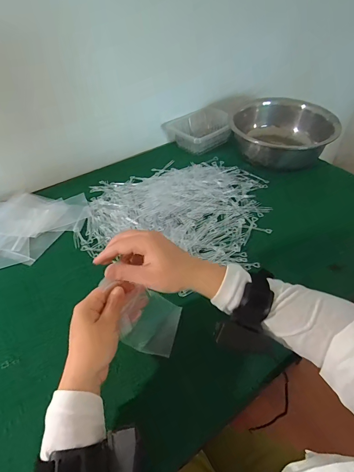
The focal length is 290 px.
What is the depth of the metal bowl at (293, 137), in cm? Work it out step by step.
Endpoints: (231, 127), (341, 127)
Real size ≈ 28.8 cm
Size in the image = 341 - 231 = 110 px
Depth = focal length × real size / size in the image = 290 × 28.8 / 110 = 75.9 cm
